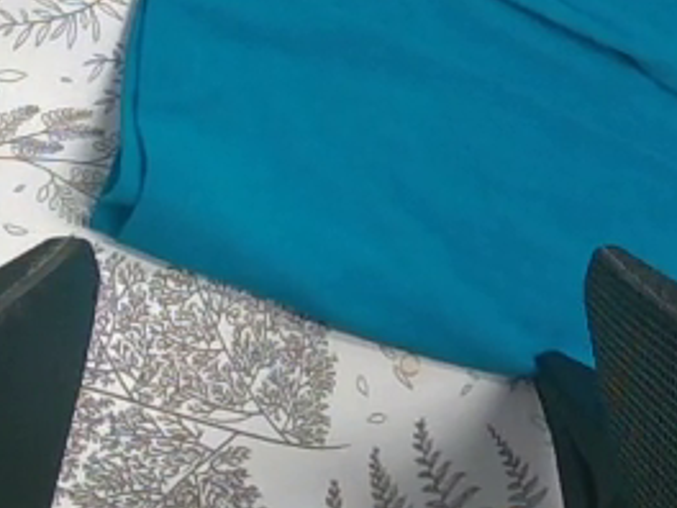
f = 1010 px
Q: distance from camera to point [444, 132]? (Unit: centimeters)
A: about 35 cm
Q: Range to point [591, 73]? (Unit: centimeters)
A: about 38 cm
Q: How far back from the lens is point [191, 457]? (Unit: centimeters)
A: about 31 cm
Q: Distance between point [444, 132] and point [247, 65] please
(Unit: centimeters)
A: about 8 cm
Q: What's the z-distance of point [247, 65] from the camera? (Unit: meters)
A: about 0.32 m
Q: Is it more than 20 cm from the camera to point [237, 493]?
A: yep
